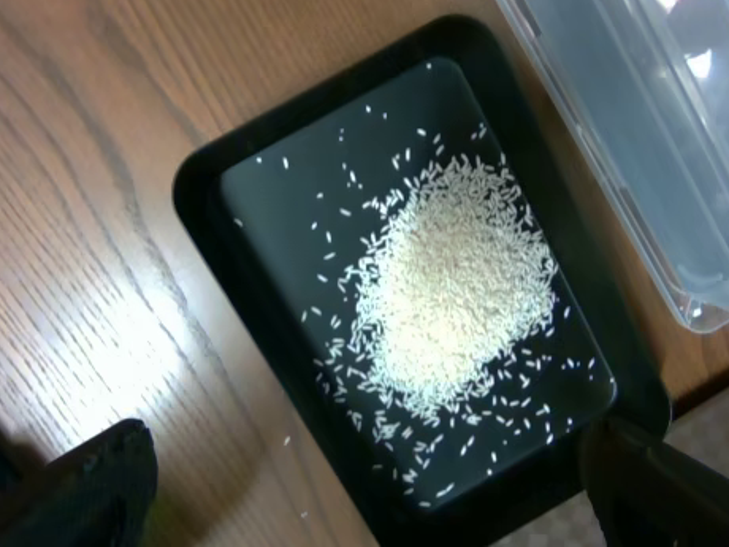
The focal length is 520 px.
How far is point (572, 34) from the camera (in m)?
0.273
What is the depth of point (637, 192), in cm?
30.7
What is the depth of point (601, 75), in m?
0.268
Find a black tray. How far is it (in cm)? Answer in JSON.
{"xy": [436, 81], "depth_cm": 30.0}
